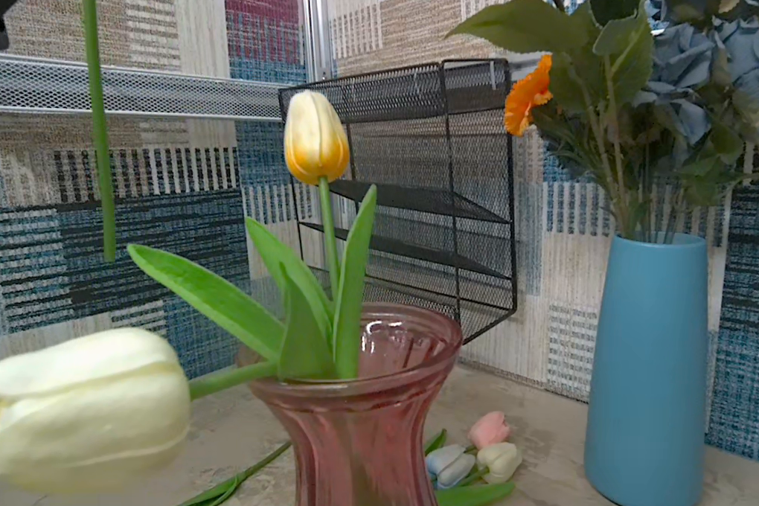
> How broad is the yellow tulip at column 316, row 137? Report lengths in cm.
3.2 cm
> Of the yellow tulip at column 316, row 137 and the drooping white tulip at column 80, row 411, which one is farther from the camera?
the yellow tulip
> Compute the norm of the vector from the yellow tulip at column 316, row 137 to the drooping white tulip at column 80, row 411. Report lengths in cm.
16.9 cm
